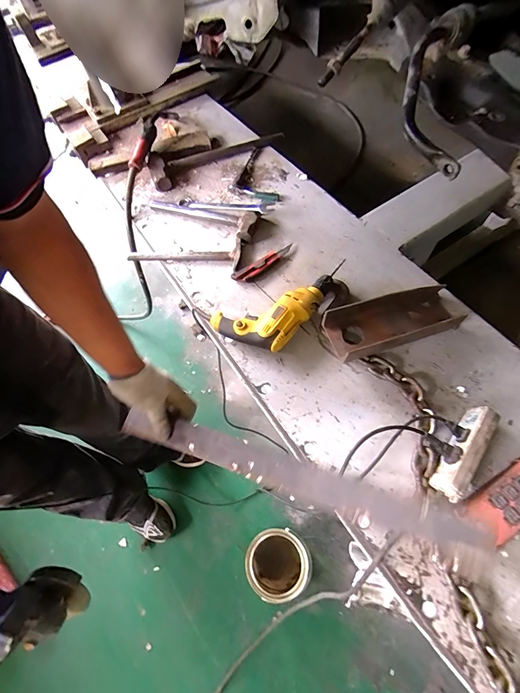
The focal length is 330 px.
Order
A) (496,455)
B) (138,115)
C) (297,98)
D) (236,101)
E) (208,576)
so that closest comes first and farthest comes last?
1. (496,455)
2. (208,576)
3. (138,115)
4. (297,98)
5. (236,101)

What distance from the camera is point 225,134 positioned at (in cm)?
115.8

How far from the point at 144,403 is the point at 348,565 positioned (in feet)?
2.790

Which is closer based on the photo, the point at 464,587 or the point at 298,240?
the point at 464,587

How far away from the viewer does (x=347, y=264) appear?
0.843 m

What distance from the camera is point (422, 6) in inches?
26.95

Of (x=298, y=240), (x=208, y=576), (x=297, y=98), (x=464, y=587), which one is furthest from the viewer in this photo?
(x=297, y=98)

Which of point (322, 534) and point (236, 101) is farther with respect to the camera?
point (236, 101)

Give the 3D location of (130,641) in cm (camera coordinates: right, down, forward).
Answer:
(-36.1, 81.7, 92.4)

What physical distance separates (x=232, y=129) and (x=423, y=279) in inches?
33.67

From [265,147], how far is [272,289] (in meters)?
0.544

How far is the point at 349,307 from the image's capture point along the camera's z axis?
702 mm

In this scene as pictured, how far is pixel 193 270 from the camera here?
33.53 inches

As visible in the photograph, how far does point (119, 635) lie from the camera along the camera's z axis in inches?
36.67

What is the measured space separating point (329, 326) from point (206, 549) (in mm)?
796

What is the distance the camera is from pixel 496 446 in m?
0.628

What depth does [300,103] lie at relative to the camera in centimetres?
202.5

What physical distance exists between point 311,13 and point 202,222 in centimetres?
49.4

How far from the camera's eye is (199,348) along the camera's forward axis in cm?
134.3

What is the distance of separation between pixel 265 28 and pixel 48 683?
1.659 metres

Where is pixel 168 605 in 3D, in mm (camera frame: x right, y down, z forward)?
(-263, 745, 958)

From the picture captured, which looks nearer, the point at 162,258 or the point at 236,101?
the point at 162,258

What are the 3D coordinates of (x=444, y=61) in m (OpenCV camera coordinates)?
(0.344, -0.532, 0.626)
